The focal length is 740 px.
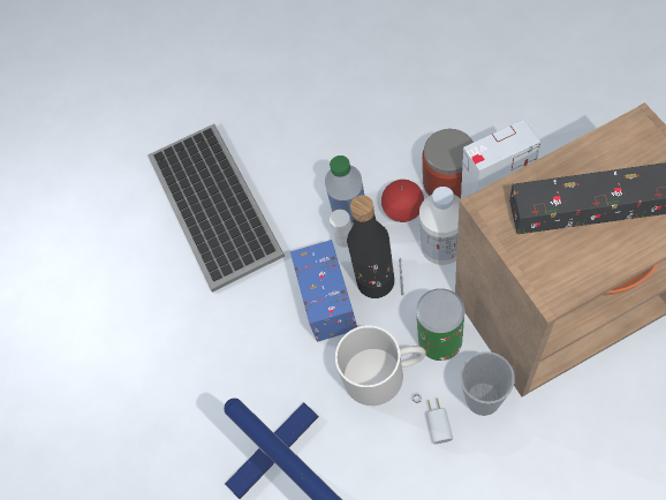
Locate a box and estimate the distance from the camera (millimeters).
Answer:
[599,197], 818 millimeters

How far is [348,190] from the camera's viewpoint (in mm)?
1126

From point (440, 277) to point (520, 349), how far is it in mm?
239

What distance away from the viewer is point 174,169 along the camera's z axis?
1.29 metres

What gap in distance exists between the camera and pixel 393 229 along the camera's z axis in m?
1.20

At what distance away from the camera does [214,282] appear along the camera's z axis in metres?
1.19

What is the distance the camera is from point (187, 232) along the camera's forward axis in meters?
1.24

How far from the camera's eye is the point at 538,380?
1.05 m

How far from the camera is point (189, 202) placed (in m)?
1.26

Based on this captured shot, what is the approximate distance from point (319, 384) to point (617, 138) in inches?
21.06

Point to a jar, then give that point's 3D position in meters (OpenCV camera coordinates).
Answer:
[444, 160], at (0.171, -0.137, 1.136)

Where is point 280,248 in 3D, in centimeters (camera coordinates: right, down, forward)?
(-8.5, -0.3, 120.0)

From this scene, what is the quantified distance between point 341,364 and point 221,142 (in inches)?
18.93

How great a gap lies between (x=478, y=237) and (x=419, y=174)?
15.02 inches

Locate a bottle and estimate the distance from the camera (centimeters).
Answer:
(370, 250), 102.0 centimeters

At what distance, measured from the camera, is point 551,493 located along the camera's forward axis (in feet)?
3.22

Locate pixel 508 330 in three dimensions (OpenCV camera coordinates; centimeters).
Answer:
(22.8, 10.4, 94.9)

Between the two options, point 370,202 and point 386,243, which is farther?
point 386,243
